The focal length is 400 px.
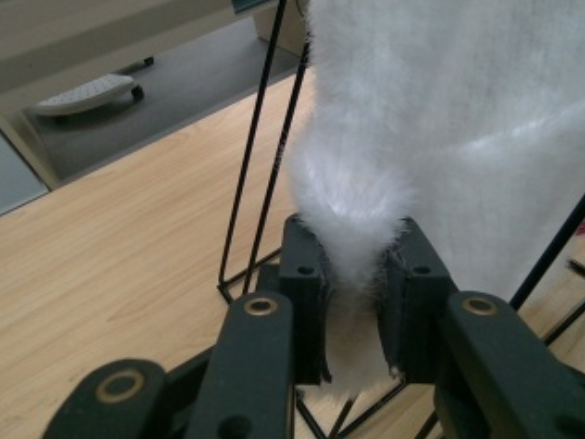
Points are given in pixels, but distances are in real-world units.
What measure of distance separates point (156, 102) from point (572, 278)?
1713 millimetres

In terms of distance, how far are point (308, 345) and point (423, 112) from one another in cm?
6.2

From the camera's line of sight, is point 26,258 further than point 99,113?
No

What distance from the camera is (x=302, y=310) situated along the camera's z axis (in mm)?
75

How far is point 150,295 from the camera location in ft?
0.944

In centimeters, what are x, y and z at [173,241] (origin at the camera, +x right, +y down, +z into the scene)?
(-9.4, 1.8, 32.1)

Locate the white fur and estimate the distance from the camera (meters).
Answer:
(348,221), 0.090 meters

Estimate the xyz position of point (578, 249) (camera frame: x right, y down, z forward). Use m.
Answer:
(0.189, 0.020, 0.257)

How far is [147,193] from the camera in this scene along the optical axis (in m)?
0.368

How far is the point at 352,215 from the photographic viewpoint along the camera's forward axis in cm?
9.1

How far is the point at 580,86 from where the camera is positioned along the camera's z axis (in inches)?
3.92

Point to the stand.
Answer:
(271,176)

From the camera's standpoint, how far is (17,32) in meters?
1.052

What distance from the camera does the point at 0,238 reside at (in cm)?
35.7

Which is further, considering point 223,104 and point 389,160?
point 223,104

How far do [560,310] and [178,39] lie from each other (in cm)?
135.2

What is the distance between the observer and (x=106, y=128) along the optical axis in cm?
160.8

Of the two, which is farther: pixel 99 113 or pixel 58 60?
pixel 99 113

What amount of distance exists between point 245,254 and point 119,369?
24.1cm
